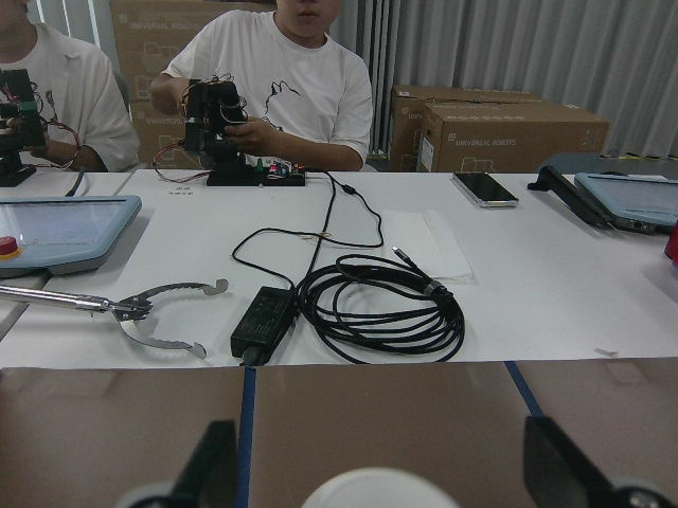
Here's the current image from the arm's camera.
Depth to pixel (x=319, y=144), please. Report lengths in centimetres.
126.1 centimetres.
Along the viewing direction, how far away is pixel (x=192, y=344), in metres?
0.571 metres.
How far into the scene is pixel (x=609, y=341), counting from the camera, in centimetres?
61.4 centimetres.
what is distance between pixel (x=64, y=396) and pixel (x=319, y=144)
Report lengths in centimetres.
96.2 centimetres.
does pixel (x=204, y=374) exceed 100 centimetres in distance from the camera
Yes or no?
No.
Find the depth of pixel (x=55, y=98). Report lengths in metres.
1.238 metres.
